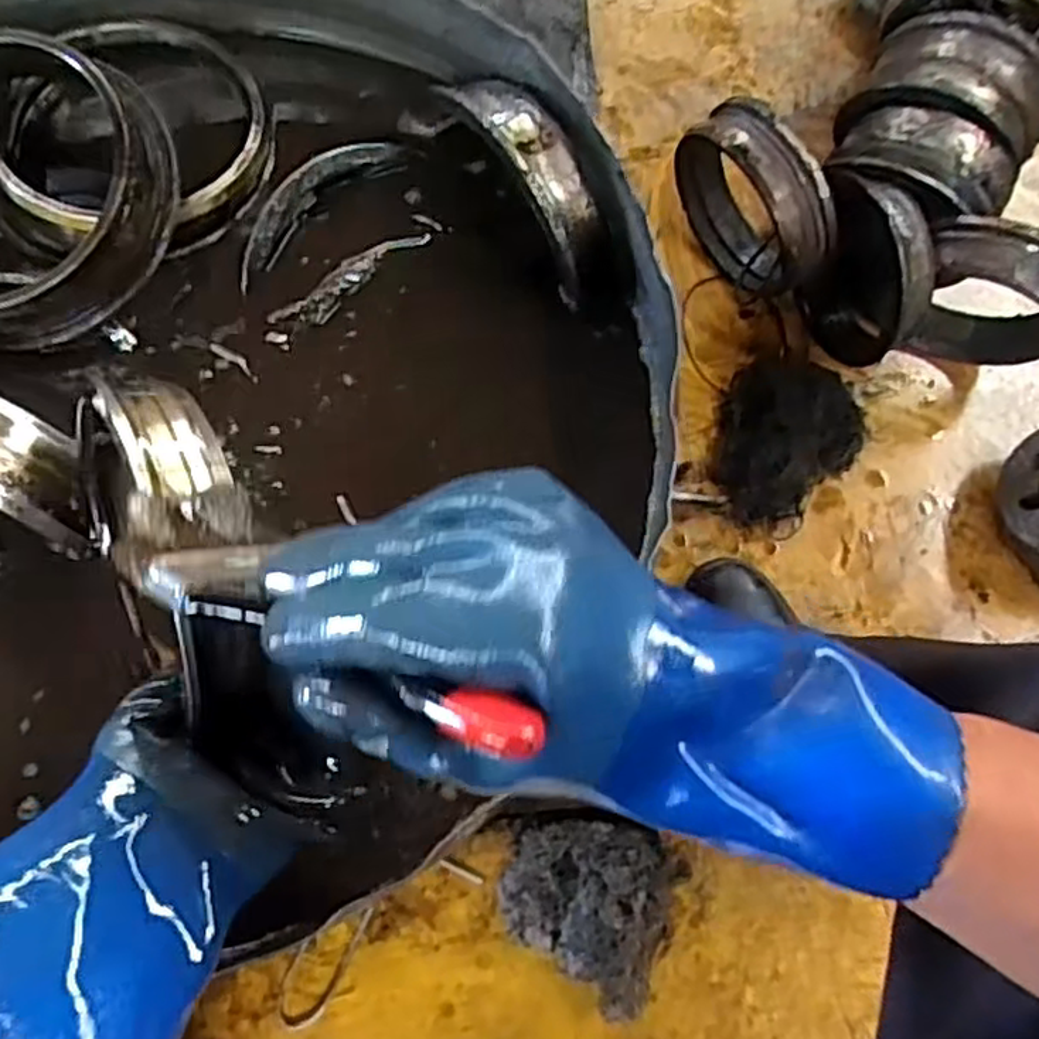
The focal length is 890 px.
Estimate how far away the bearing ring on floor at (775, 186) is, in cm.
86.3
